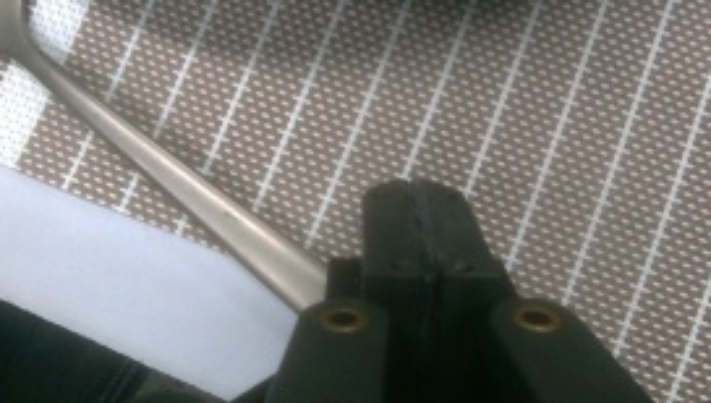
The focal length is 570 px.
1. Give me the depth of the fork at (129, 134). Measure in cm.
approx. 12 cm
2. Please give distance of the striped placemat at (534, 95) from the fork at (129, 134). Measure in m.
approx. 0.09 m
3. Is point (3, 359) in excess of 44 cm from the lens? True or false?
false
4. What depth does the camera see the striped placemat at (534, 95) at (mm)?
approx. 118 mm
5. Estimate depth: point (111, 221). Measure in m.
approx. 0.12 m
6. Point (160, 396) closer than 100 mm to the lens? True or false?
true
